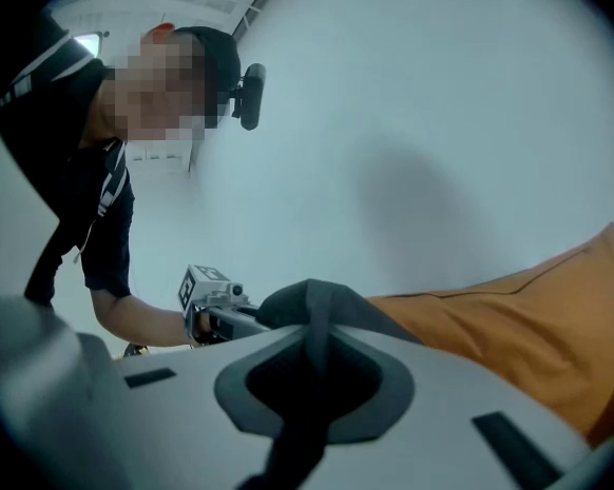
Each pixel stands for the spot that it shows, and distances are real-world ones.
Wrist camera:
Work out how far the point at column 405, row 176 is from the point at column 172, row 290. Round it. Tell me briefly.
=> They're about 213cm apart.
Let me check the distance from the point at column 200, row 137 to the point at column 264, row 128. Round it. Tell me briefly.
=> I'd say 148cm.
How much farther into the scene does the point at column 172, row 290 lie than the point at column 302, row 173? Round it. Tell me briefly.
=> Approximately 91cm.
